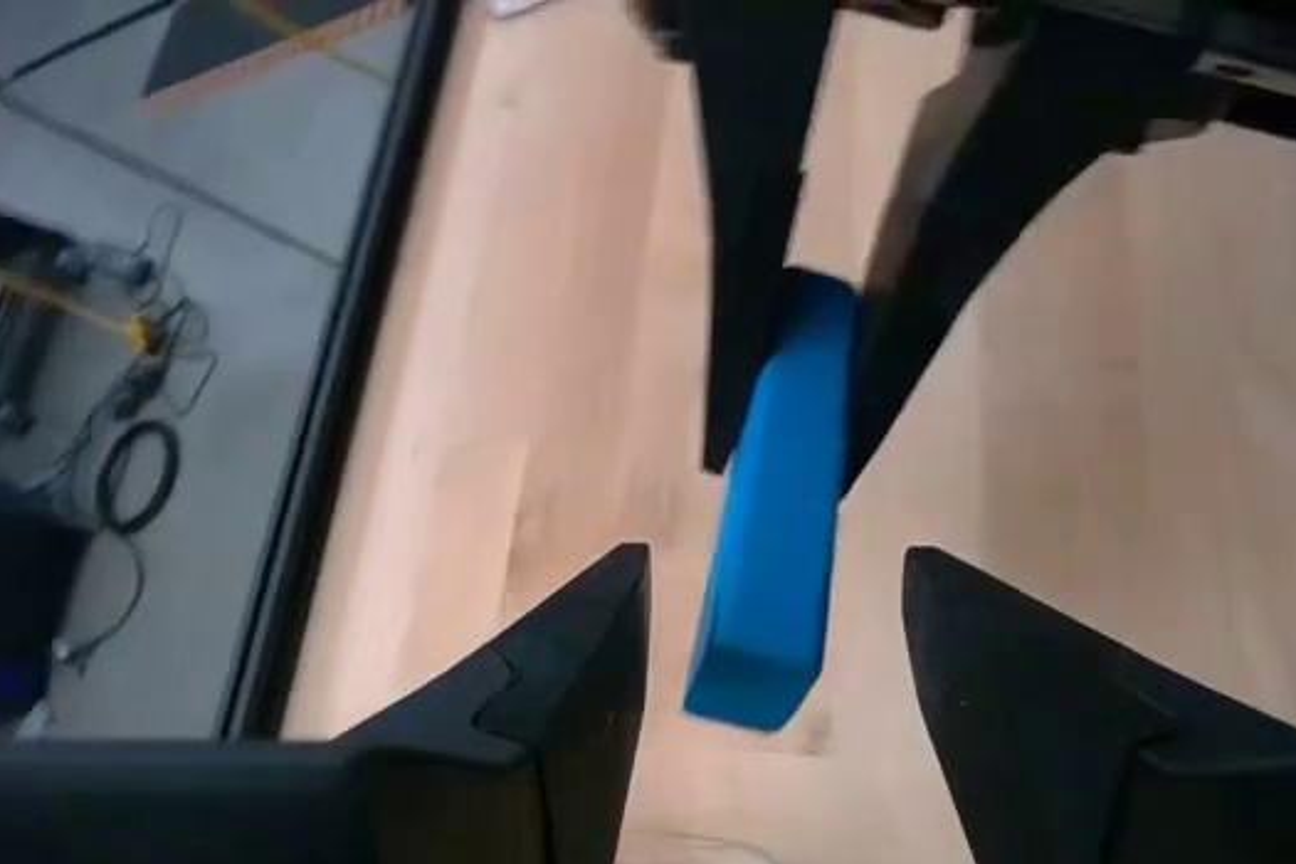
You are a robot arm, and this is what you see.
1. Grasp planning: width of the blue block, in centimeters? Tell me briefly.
Somewhere near 1.4 cm.
